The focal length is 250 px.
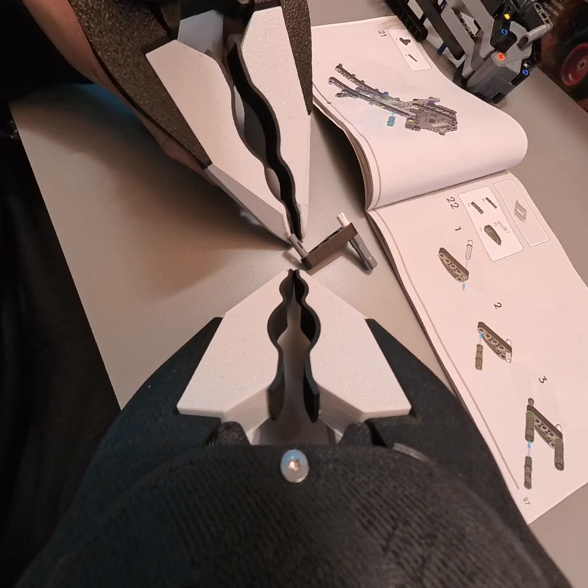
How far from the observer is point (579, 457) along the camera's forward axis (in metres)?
0.142

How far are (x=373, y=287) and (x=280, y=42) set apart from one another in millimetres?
132

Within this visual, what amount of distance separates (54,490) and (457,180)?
0.339 metres

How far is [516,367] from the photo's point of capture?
153 millimetres

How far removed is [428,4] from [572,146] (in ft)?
0.574

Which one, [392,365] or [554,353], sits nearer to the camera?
[392,365]

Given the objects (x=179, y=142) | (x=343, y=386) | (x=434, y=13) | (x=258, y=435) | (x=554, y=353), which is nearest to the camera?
(x=343, y=386)

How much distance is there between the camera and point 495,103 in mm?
212

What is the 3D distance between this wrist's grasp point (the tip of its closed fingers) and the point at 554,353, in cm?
17.5

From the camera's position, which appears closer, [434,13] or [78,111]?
[78,111]

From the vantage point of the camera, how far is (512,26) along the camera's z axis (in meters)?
0.191

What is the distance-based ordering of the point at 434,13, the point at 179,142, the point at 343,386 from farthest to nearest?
the point at 434,13 > the point at 179,142 > the point at 343,386

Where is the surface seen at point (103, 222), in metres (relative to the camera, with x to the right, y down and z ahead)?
(-0.117, -0.044, 0.151)

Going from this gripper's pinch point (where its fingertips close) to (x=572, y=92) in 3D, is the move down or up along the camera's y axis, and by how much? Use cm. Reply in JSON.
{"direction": "up", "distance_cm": 17.2}

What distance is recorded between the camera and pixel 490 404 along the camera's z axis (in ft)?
0.475

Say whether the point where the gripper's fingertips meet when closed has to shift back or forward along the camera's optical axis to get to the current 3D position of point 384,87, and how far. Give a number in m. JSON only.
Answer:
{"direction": "forward", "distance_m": 0.048}

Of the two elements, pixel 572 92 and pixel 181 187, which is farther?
pixel 572 92

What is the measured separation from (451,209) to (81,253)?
0.242m

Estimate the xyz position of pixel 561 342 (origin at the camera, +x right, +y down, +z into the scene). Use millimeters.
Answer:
(174, 32, 160)

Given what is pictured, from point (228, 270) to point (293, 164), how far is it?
7.1 cm

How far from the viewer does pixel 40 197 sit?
164 mm

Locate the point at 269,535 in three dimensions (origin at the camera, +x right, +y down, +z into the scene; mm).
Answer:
(-4, 40, 41)

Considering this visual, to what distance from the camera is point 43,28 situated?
0.360 ft

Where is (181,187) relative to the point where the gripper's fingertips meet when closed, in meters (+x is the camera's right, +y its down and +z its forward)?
(-0.074, -0.056, 0.011)

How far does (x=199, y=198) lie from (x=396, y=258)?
5.31 inches

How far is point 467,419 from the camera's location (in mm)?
62

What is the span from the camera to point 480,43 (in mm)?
197
